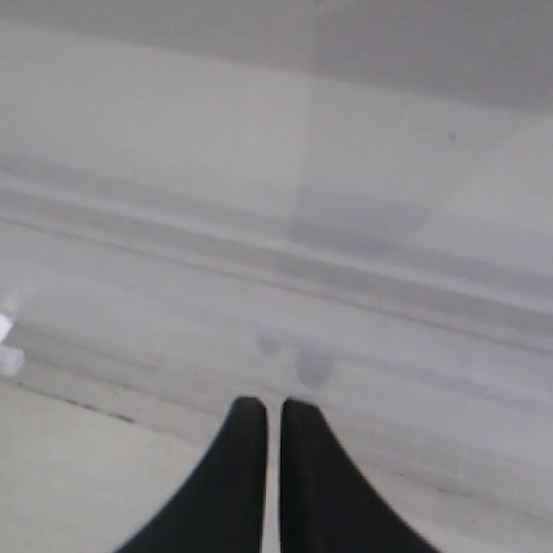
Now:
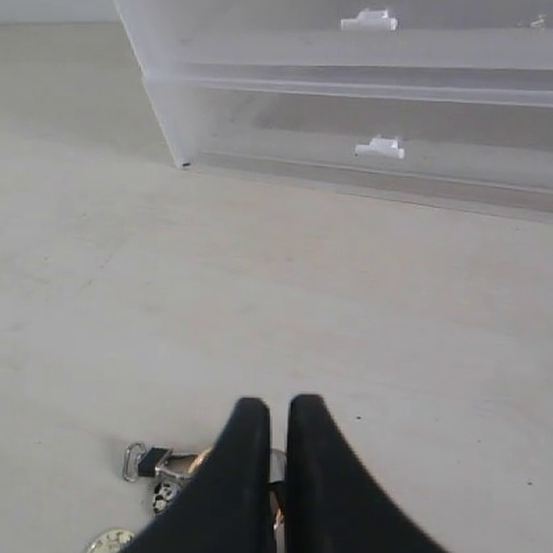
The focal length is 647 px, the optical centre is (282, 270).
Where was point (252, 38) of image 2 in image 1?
out of view
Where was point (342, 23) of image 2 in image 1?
out of view
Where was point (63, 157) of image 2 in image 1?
out of view
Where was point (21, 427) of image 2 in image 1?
out of view
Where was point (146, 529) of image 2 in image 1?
on the gripper
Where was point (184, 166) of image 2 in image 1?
out of view
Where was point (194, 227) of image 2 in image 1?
out of view
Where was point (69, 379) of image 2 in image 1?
out of view
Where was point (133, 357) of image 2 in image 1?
out of view
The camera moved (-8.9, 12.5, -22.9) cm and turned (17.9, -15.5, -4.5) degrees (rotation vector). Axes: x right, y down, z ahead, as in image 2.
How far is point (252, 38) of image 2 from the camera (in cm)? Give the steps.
In image 1: out of view, so can't triangulate
Depth ≈ 38.8 cm
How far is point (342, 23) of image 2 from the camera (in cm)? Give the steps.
In image 1: out of view, so can't triangulate
Depth ≈ 34.3 cm
